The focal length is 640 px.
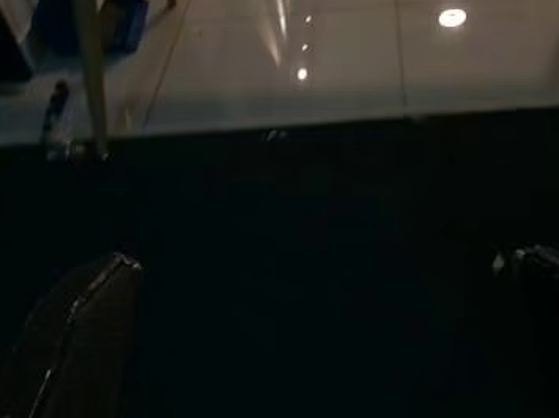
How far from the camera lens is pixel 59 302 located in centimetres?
9.7

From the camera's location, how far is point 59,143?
52.73 inches

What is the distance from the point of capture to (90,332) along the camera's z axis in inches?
3.35

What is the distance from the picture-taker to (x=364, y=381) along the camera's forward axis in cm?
88.2

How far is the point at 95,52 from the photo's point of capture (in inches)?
44.87

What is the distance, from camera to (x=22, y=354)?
0.08 metres
